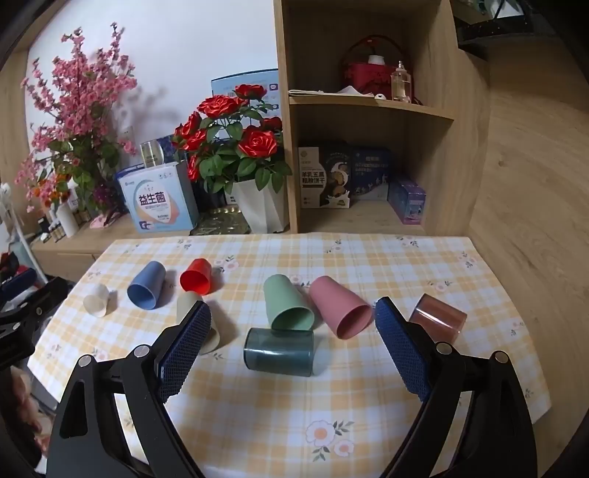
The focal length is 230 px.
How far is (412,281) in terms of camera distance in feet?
1.43

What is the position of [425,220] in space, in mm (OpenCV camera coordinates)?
(425, -78, 630)

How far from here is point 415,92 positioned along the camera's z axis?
0.54 m

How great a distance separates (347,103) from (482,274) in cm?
52.2

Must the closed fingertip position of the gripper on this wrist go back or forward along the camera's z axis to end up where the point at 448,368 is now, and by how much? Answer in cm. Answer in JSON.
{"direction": "back", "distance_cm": 7.3}

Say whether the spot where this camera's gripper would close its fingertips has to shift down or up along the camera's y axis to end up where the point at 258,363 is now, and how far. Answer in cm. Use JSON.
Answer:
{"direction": "down", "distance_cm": 12.3}

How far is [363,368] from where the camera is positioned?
0.29 meters

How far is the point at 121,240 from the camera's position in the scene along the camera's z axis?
67.0 cm

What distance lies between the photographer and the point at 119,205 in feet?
2.96

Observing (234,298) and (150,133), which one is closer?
(234,298)

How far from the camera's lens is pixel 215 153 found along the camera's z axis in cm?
45.7

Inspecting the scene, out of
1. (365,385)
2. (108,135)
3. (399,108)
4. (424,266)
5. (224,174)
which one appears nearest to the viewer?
(365,385)

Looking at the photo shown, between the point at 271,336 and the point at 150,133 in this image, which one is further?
the point at 150,133

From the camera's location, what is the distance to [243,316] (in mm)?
397

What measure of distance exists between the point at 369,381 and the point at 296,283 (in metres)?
0.24

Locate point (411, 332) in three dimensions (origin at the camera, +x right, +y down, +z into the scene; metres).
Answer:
(0.049, 0.036, 0.079)

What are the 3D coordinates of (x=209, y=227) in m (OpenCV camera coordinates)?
(-0.274, -0.057, 0.734)

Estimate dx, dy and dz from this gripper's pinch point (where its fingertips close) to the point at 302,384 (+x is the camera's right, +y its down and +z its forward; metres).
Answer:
(0.016, 0.165, 0.155)

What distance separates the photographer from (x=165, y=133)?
31.71 inches

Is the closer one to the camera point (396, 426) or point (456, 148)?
point (396, 426)

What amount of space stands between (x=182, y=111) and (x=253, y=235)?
645mm

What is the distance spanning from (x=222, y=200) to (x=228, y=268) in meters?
0.42

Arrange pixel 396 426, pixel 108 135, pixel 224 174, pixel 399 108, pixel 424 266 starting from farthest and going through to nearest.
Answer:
pixel 108 135 > pixel 224 174 > pixel 424 266 > pixel 399 108 > pixel 396 426

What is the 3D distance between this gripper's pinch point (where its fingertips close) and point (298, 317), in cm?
25.9

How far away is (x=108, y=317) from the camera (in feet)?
1.25

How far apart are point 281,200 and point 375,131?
1.569 ft

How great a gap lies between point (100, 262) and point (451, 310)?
93.4 centimetres
